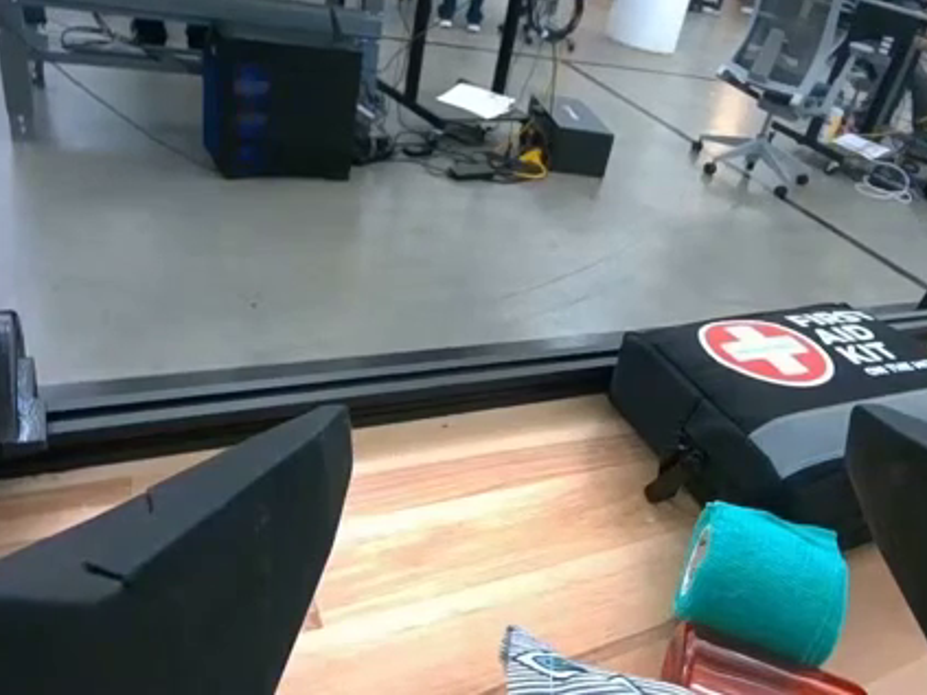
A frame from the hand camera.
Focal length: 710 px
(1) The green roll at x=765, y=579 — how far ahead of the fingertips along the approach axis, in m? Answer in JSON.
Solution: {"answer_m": 0.107}
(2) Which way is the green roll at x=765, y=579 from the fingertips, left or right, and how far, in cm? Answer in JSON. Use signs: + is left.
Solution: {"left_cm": -7.0}
